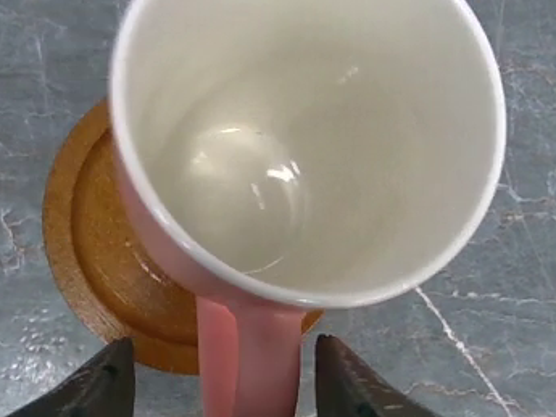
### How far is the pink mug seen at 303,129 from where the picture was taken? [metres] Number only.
0.184

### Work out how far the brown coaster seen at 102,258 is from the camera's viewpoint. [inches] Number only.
8.4

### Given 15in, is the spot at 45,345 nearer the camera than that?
Yes

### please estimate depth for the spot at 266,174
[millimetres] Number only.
193

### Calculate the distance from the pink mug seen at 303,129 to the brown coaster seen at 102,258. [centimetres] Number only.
8.3

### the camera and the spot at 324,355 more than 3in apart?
Yes

